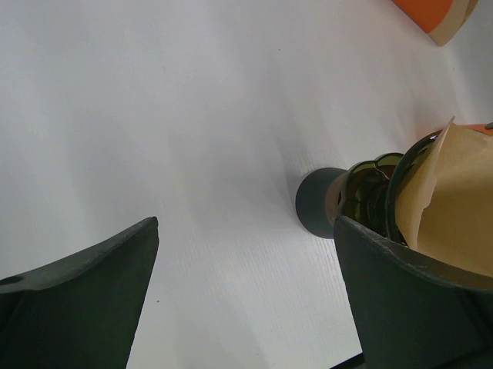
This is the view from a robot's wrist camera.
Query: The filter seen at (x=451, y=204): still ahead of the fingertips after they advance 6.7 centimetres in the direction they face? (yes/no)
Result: No.
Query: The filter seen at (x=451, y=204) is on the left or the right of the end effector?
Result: right
